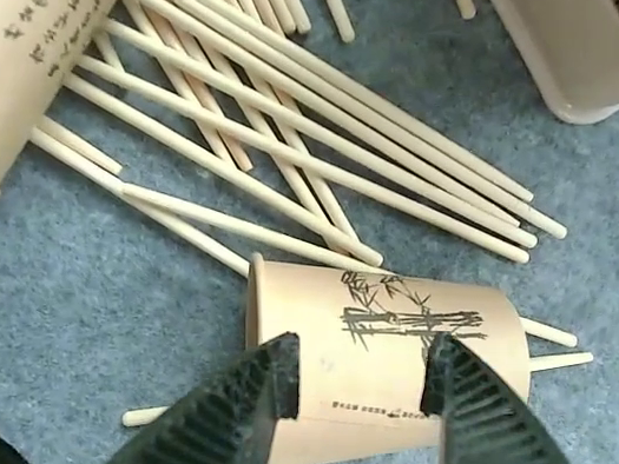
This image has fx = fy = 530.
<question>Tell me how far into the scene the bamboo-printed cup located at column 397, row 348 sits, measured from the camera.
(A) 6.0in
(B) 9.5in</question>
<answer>A</answer>
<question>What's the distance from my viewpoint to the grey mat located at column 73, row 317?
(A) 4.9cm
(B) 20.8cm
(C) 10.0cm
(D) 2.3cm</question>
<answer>B</answer>
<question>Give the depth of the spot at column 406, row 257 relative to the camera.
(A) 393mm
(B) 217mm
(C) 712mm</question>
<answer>B</answer>
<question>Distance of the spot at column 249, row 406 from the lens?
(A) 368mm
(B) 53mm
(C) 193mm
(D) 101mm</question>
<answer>D</answer>
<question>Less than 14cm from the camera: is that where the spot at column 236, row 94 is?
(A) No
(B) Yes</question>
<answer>A</answer>
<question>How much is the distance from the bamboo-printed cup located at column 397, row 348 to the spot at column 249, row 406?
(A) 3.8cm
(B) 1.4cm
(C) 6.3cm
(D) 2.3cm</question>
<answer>C</answer>
